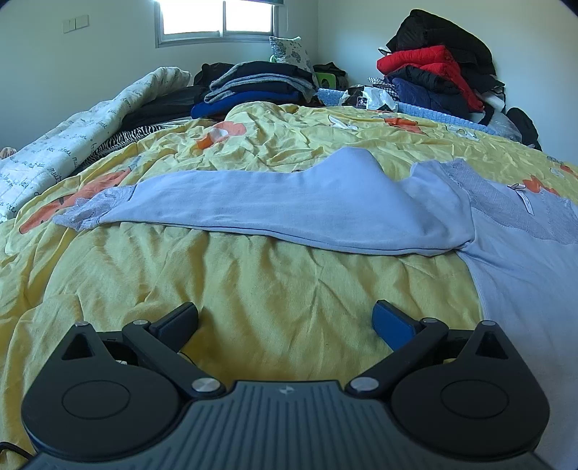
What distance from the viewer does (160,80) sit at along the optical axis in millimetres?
751

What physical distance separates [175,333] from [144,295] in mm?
61

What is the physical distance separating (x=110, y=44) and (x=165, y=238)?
73.72 inches

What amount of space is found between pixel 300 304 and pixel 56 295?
0.180m

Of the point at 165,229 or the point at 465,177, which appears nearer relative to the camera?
the point at 165,229

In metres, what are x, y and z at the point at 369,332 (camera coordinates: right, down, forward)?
(0.044, 0.049, 0.134)

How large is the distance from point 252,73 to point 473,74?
4.932 feet

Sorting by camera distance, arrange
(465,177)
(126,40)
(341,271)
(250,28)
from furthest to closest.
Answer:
(250,28), (126,40), (465,177), (341,271)

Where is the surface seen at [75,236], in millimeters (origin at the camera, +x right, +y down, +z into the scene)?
(-204, -3, 204)

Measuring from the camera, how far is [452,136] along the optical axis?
48.3cm

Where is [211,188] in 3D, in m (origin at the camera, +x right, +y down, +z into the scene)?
(-0.071, -0.050, 0.253)

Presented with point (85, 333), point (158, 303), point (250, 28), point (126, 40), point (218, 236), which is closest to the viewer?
point (85, 333)

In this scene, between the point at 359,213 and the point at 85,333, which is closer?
the point at 85,333

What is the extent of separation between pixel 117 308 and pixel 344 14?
9.632 ft

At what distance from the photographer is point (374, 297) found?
0.152 m

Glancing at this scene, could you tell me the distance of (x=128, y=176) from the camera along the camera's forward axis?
0.311 meters

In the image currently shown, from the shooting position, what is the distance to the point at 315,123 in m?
0.480

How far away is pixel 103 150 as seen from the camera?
0.541 metres

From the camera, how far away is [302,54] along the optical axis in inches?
71.19

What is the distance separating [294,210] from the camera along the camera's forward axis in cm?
22.6

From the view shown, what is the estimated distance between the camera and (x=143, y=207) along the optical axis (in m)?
0.227

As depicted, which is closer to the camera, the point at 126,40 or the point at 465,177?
the point at 465,177

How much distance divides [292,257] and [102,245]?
6.30 inches
